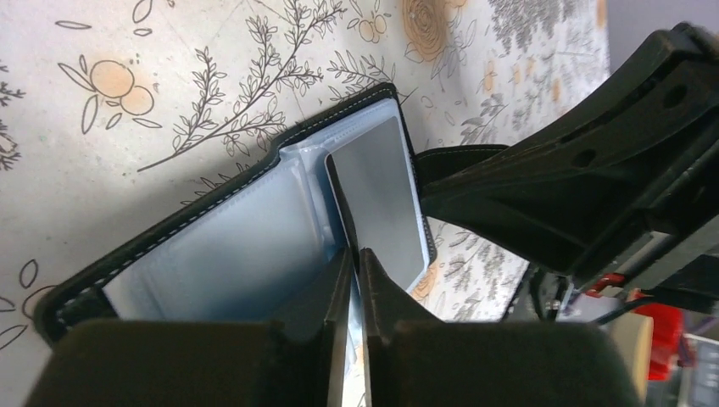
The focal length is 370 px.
Laterally, the card holder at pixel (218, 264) lies away from the gripper tips by 40 millimetres to the left.
The card holder sits 107 millimetres from the camera.
